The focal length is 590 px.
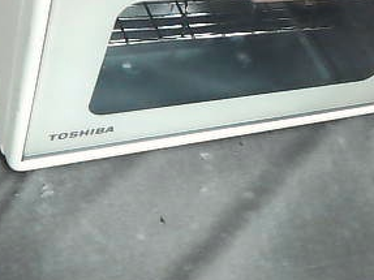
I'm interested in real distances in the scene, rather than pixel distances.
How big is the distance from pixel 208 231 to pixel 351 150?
0.527 feet

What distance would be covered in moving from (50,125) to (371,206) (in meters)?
0.27

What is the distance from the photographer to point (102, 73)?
0.31 m

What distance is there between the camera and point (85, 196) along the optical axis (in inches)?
15.21

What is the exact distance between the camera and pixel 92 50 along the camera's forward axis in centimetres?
28.7

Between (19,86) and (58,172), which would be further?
(58,172)

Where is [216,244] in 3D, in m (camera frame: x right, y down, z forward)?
(0.020, 0.070, 0.397)

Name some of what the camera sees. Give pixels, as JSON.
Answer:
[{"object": "wire rack", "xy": [187, 20]}]

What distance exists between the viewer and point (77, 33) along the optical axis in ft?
0.89

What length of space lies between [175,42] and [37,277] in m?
0.22

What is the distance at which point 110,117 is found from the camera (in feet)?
1.14

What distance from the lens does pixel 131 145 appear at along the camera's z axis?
14.96 inches

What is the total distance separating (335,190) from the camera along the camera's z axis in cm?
46.2

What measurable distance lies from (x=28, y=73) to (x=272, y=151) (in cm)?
23.7

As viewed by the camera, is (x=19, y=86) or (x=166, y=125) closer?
(x=19, y=86)

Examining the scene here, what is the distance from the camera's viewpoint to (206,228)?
0.40 metres

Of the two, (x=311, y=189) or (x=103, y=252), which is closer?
(x=103, y=252)

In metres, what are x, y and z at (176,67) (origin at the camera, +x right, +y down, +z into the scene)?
(-0.008, -0.057, 0.461)
